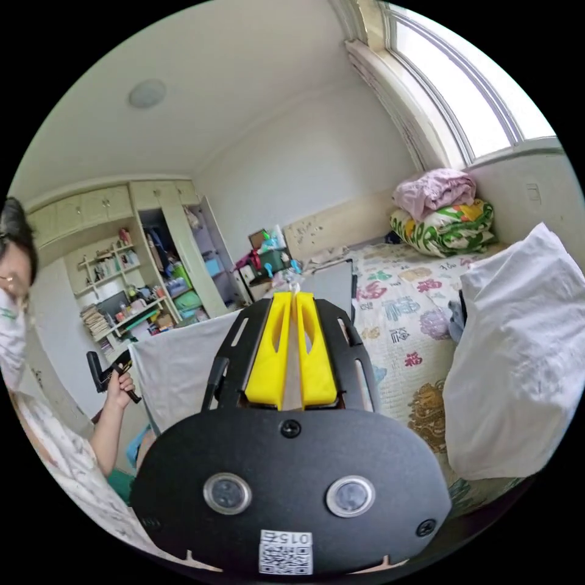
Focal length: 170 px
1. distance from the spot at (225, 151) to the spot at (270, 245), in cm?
~344.7 cm.
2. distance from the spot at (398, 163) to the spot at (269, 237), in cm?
~352.9 cm.
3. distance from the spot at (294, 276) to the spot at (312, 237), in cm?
~123.1 cm.
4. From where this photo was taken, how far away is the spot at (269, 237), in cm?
~423.2 cm.
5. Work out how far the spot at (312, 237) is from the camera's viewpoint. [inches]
~157.0 in.
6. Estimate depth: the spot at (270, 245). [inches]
~164.3 in.
